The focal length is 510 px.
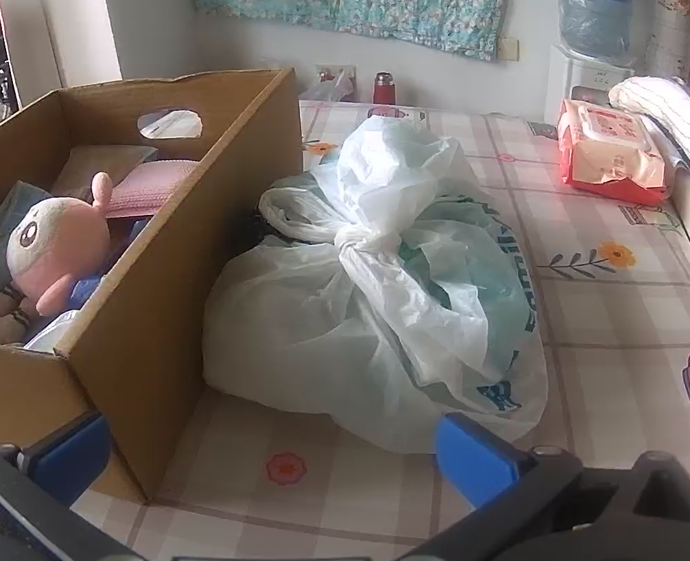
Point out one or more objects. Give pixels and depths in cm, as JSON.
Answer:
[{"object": "brown cardboard box", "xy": [141, 360], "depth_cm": 22.3}, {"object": "pink-and-white plush toy", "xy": [59, 257], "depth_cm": 32.9}, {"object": "orange tissue pack", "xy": [608, 154], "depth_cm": 47.5}, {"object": "knotted white plastic bag", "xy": [388, 318], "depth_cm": 25.1}]

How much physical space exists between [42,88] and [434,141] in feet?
5.481

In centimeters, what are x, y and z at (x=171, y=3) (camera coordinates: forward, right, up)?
(170.3, -62.8, 108.0)

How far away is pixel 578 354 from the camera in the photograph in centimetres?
32.9

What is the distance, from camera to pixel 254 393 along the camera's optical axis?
271 millimetres

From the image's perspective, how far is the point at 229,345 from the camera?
268mm

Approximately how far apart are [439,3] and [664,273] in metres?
1.665

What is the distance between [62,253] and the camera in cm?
33.0

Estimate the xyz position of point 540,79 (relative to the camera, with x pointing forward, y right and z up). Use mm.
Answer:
(1819, 783, 779)

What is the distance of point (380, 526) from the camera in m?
0.235

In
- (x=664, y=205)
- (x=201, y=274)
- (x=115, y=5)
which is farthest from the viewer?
(x=115, y=5)

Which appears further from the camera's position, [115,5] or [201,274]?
[115,5]

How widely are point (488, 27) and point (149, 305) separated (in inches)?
74.11

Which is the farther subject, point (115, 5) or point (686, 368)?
point (115, 5)

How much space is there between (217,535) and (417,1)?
1.925m

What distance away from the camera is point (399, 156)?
0.985 feet

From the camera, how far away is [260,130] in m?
0.372

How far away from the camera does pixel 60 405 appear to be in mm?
185
